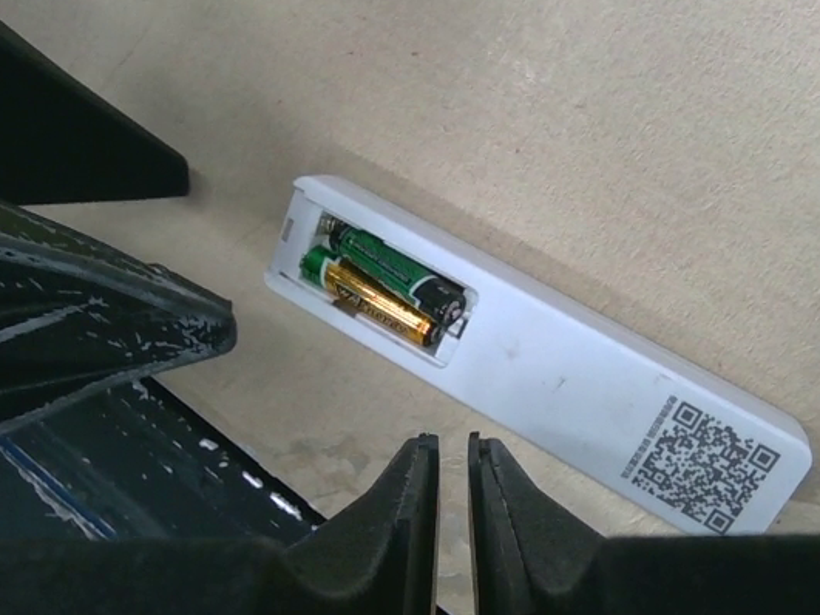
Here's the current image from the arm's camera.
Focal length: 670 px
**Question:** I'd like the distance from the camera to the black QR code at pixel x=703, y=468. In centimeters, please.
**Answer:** 16.0

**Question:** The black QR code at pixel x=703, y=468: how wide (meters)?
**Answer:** 0.028

